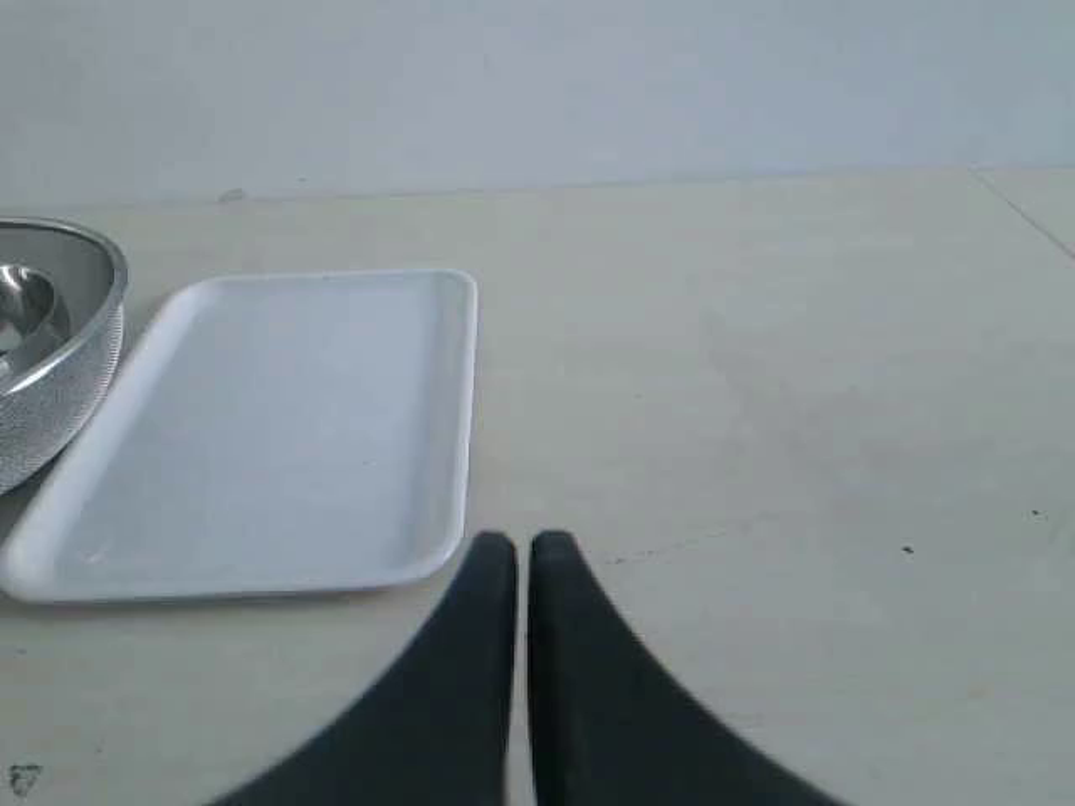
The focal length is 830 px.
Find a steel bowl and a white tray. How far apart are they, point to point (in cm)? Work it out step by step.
Steel bowl: at (61, 269), depth: about 45.1 cm
White tray: at (274, 445), depth: about 42.4 cm
Gap across the image: about 15.4 cm
Depth gap = 45.1 - 42.4 = 2.7 cm
Distance = sqrt(gap across the image^2 + depth gap^2) = sqrt(15.4^2 + 2.7^2) = 15.6 cm
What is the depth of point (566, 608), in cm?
9.2
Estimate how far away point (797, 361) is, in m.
0.464
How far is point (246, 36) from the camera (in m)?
0.600
